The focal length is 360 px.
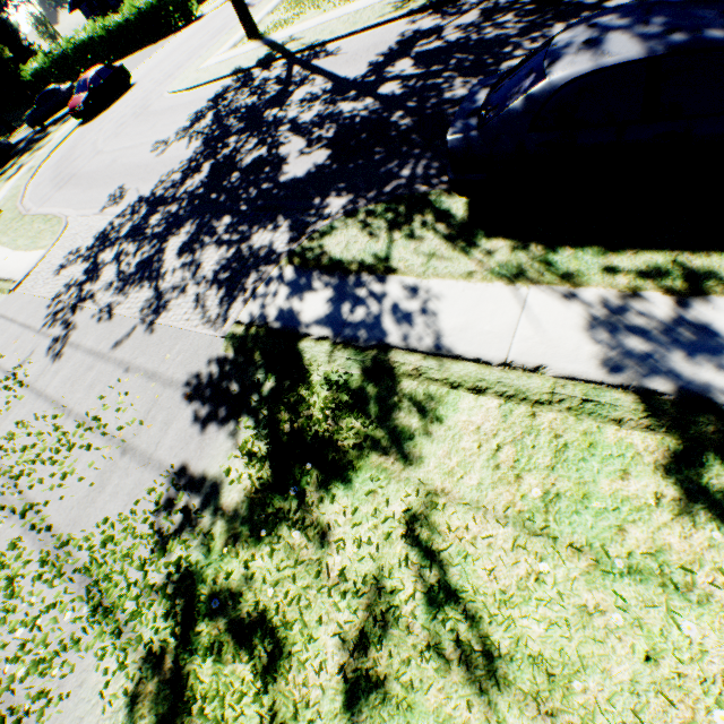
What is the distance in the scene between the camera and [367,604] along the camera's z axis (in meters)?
3.23

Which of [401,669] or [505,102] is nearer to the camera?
[401,669]

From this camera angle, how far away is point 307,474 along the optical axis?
4109 millimetres

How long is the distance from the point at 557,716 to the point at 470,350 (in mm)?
3040

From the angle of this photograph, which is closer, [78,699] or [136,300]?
[78,699]

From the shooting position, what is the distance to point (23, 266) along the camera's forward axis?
11.8m

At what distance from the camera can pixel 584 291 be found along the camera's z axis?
3.99 metres

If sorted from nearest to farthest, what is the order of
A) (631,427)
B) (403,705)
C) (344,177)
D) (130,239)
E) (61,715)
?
1. (403,705)
2. (631,427)
3. (61,715)
4. (344,177)
5. (130,239)

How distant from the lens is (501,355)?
3939 mm

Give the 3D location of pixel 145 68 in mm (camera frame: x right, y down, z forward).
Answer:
(-16158, -21895, 27000)

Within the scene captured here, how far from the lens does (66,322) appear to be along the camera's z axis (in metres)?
8.58

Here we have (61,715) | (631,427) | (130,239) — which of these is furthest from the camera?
(130,239)

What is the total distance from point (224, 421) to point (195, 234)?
5.48 meters

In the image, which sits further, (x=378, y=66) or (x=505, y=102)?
(x=378, y=66)

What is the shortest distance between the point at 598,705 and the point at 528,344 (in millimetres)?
2897

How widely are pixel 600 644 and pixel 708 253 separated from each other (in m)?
3.79

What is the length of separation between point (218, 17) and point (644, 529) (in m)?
39.1

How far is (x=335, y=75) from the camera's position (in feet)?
36.1

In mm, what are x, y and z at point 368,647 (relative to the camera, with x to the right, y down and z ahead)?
(53, 2412, 3057)

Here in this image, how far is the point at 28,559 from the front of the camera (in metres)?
4.91

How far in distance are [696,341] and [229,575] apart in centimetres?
509

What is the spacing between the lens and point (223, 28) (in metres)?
23.8

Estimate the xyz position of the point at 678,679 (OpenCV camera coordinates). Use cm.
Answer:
(206, 207, 236)
